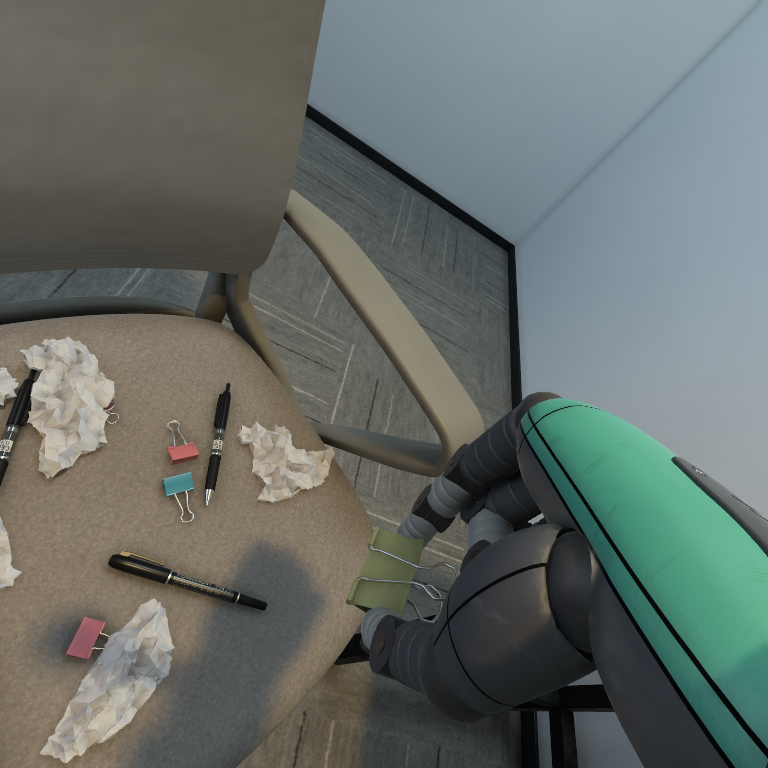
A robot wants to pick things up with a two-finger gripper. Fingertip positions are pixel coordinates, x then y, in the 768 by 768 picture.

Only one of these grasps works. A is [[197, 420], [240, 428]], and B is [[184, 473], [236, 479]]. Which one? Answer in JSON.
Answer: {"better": "A", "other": "blocked"}

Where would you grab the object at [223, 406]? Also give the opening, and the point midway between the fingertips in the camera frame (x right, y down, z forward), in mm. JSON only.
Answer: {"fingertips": [[205, 426], [233, 428]], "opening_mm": 29, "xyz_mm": [-175, 47, 492]}

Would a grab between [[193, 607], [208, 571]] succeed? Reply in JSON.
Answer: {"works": true}

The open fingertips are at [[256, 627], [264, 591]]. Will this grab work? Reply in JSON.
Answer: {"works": false, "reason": "off_balance"}

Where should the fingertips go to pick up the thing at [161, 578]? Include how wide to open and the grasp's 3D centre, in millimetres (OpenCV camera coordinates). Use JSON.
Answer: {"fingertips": [[182, 604], [198, 566]], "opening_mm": 32, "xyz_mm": [-170, 176, 405]}

